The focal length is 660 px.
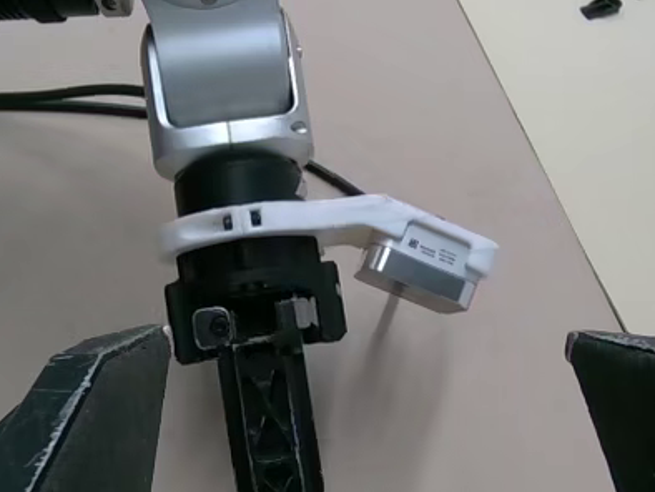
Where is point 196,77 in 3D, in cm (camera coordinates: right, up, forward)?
(-4.3, 5.5, 22.0)

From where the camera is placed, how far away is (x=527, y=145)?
43.7 centimetres

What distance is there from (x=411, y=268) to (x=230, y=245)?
0.063 m

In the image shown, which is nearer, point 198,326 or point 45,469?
point 45,469

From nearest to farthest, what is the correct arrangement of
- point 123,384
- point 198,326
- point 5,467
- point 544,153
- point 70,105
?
point 5,467 < point 123,384 < point 198,326 < point 70,105 < point 544,153

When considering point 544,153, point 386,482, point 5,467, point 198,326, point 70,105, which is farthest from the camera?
point 544,153

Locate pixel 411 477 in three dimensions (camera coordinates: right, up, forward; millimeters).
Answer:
(36, -99, 272)

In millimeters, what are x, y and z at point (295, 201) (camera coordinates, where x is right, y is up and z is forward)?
(-11, 14, 217)

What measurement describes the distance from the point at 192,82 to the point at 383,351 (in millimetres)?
154

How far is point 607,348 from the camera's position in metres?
0.092

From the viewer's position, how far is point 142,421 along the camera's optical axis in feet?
0.289

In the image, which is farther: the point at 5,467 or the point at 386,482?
the point at 386,482

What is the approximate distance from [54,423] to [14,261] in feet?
0.814

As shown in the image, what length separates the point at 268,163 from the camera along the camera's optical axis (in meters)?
0.226

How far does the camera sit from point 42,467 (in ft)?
0.194

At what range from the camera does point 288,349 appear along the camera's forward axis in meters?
0.214

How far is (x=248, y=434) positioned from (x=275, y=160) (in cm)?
9.3

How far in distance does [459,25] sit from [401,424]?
0.341 m

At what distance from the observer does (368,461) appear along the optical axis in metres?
0.272

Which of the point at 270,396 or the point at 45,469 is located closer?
the point at 45,469

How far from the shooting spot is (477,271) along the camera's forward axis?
0.233m

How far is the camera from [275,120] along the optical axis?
227 mm

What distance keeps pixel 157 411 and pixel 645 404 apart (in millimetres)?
68
